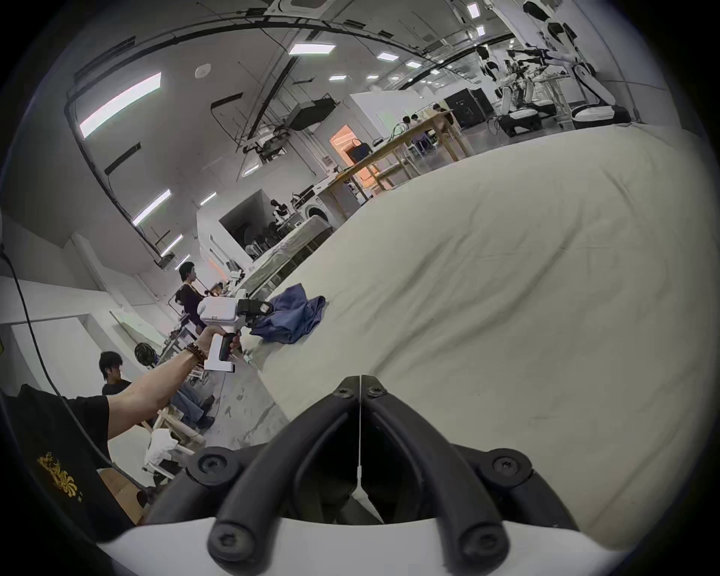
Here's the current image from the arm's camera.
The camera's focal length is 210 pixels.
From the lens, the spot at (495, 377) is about 0.156 metres away.
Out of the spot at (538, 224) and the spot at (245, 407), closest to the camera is the spot at (538, 224).
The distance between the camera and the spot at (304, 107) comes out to 4.637 metres.
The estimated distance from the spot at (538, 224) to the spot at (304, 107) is 7.098 metres.
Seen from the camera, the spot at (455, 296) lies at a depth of 0.263 metres.
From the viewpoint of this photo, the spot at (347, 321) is 0.383 metres away.
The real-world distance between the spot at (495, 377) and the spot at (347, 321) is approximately 0.270 metres.
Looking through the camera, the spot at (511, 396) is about 0.134 metres away.
